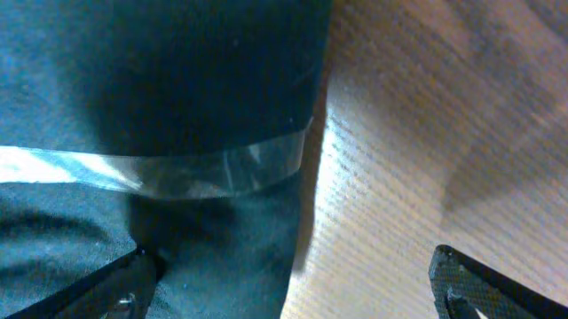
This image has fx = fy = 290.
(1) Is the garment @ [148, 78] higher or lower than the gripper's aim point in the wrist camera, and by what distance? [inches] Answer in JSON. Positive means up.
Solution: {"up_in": 2.3}
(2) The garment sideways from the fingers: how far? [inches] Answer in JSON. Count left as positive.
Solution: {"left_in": 1.4}
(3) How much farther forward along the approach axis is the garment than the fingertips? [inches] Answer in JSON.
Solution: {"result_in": 0.4}
